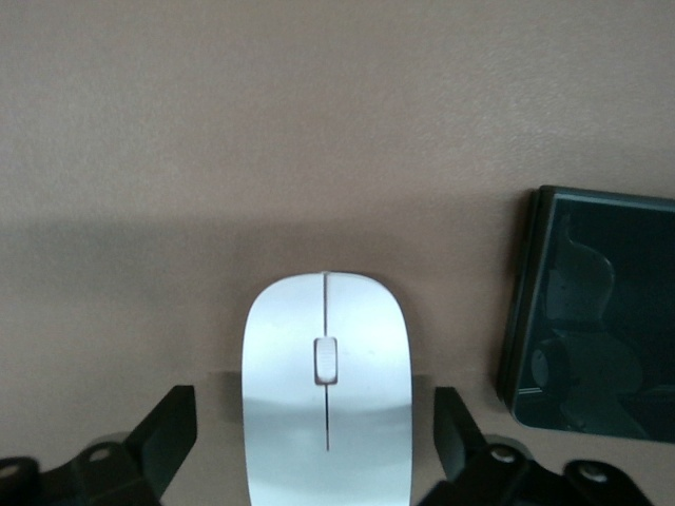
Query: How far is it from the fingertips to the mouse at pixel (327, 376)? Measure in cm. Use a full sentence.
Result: The gap between the jaw tips and the mouse at pixel (327, 376) is about 4.3 centimeters.
